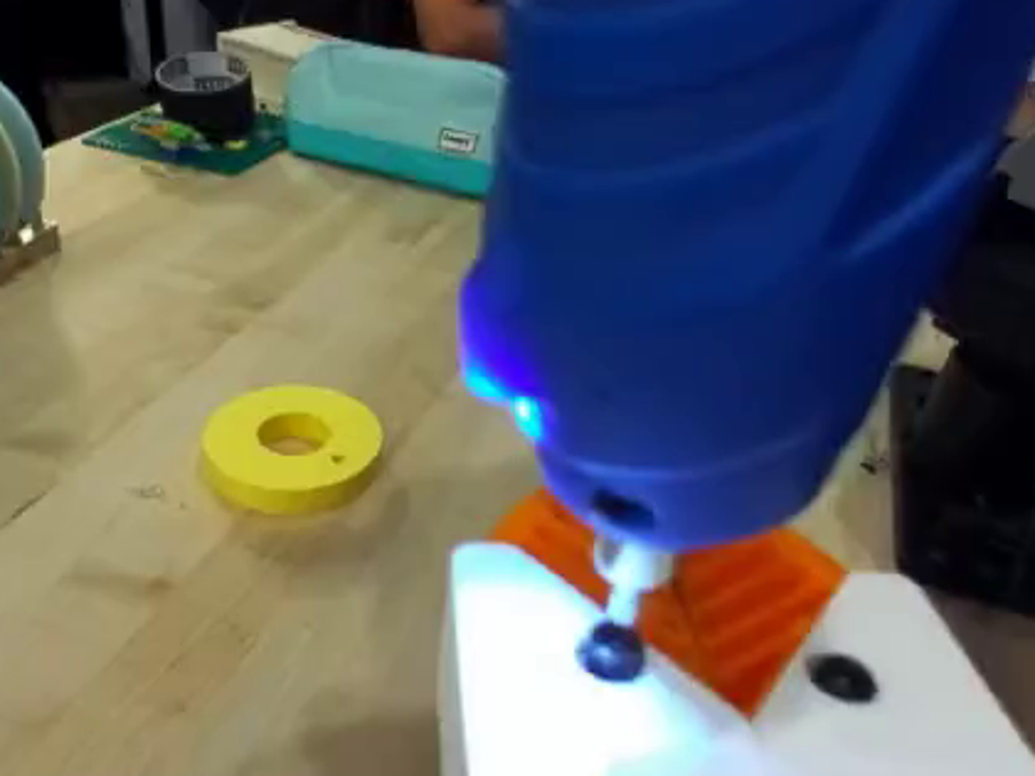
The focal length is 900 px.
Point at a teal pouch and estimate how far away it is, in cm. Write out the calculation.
Position in the image: (393, 109)
Edges: (383, 170), (402, 54)
Size in the image = √((402 - 383)² + (170 - 54)²) = 118 px
Real size ≈ 9.8 cm
Distance from the camera = focal length × real size / size in the image = 900 × 9.8 / 118 = 74.7 cm
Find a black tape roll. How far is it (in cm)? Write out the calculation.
Position in the image: (205, 80)
Edges: (163, 106), (252, 88)
Size in the image = √((252 - 163)² + (106 - 88)²) = 91 px
Real size ≈ 8.1 cm
Distance from the camera = focal length × real size / size in the image = 900 × 8.1 / 91 = 80.1 cm
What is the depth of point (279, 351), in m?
0.546
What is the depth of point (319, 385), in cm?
51.8
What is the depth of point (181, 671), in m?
0.349
